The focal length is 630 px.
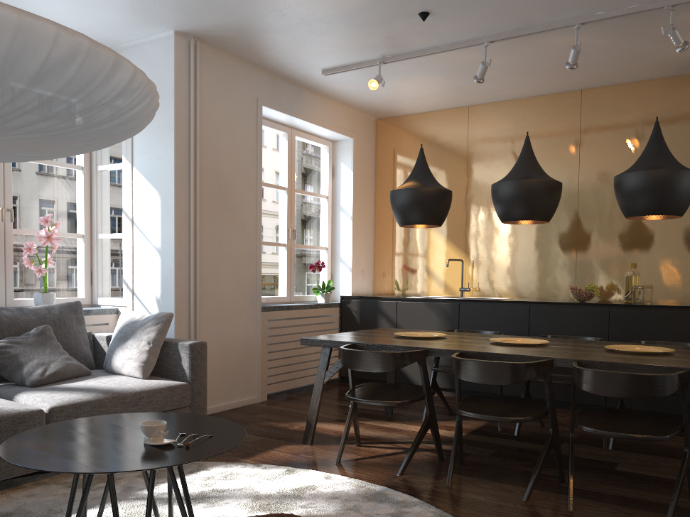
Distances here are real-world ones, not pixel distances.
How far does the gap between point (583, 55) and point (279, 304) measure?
3245mm

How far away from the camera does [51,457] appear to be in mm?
1982

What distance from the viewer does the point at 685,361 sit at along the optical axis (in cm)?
304

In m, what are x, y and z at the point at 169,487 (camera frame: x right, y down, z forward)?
(-0.69, 0.90, 2.42)

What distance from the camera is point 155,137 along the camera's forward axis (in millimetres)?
4655

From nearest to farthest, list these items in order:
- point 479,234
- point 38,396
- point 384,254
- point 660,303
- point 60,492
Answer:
1. point 60,492
2. point 38,396
3. point 660,303
4. point 479,234
5. point 384,254

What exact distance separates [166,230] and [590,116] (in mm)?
3833

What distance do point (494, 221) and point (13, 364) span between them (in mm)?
4386

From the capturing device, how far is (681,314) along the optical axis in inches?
183

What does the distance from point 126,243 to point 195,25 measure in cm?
165

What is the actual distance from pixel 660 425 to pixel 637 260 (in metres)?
2.94

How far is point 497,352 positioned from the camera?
10.8 feet

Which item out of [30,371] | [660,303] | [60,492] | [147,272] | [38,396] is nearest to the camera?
[60,492]

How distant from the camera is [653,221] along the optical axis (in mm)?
5430

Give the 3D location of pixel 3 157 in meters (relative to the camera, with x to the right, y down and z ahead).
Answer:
(-1.12, -0.33, 2.10)

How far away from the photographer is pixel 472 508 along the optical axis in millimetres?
2842

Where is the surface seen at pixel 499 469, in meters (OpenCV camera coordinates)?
(0.87, 1.18, 3.45)

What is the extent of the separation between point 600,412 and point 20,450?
8.50 feet

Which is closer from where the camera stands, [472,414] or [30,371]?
[472,414]

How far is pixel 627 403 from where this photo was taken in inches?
190

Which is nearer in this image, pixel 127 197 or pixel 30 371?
pixel 30 371

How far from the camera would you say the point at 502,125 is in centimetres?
619
